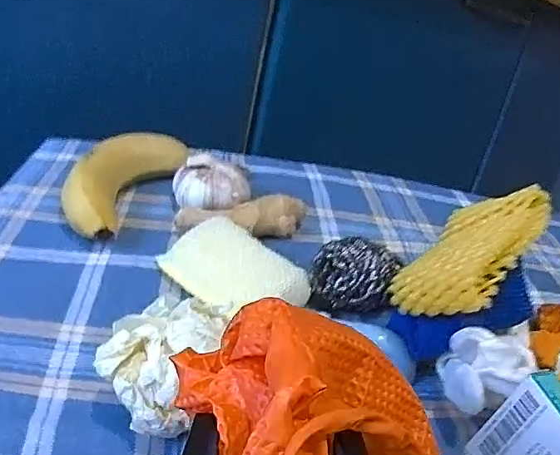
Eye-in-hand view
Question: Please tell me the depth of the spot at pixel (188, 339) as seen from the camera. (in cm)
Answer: 19.1 centimeters

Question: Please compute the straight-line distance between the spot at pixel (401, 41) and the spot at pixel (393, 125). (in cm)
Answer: 13.5 centimeters

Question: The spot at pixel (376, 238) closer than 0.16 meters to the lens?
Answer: no

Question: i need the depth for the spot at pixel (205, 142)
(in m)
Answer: 0.649 meters

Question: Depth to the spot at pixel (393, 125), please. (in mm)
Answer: 764 millimeters

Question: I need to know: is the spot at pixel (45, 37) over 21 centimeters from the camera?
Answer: yes

